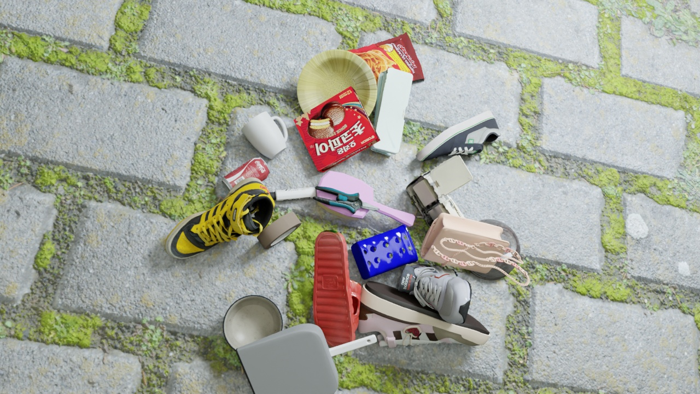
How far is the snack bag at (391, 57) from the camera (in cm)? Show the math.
Edge pixels: (350, 51), (407, 34)
Real size across the line of sight ≈ 14.9 cm
Size in the image = √((407 − 350)² + (51 − 34)²) = 59 px
Focal length ≈ 500 px
Distance from the camera = focal length × real size ÷ size in the image = 500 × 14.9 ÷ 59 = 126.3 cm
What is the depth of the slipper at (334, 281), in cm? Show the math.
Edge pixels: (338, 232), (334, 346)
Real size across the line of sight ≈ 23.7 cm
Size in the image = √((338 − 334)² + (346 − 232)²) = 114 px
Distance from the camera = focal length × real size ÷ size in the image = 500 × 23.7 ÷ 114 = 103.9 cm
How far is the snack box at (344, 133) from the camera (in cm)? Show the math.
Edge pixels: (304, 144), (365, 112)
Real size across the line of sight ≈ 15.7 cm
Size in the image = √((365 − 304)² + (144 − 112)²) = 69 px
Distance from the camera = focal length × real size ÷ size in the image = 500 × 15.7 ÷ 69 = 113.8 cm
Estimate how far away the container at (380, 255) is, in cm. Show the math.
Edge pixels: (355, 262), (413, 242)
Real size across the line of sight ≈ 13.2 cm
Size in the image = √((413 − 355)² + (262 − 242)²) = 61 px
Distance from the camera = focal length × real size ÷ size in the image = 500 × 13.2 ÷ 61 = 108.2 cm
